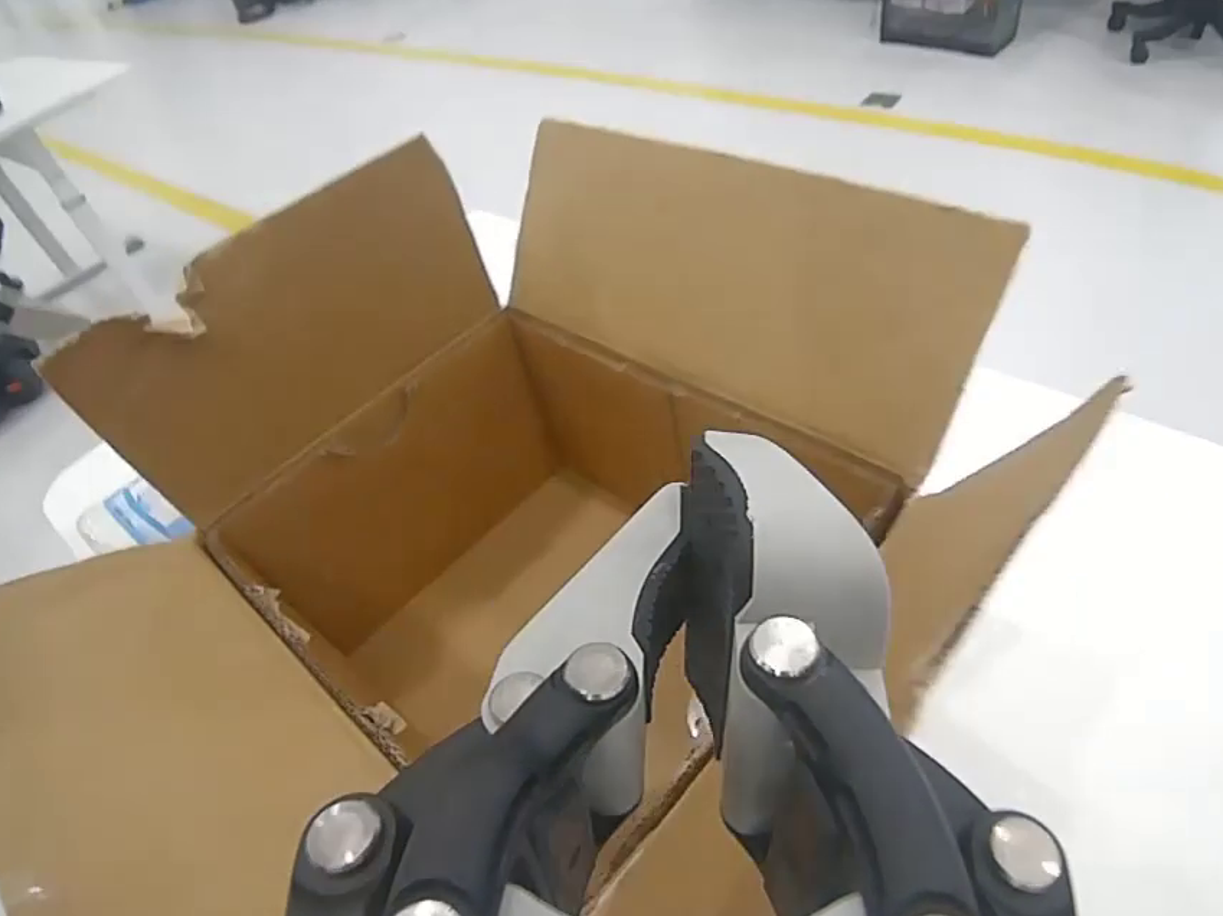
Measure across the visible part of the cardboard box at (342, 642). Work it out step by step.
Real size: about 42.6 cm
Edges: (4, 903), (917, 200)
Size in the image = sqrt((917 - 4)^2 + (903 - 200)^2) = 1152 px
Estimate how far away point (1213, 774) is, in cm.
36.7
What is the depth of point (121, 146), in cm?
296.7
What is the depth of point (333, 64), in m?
3.33
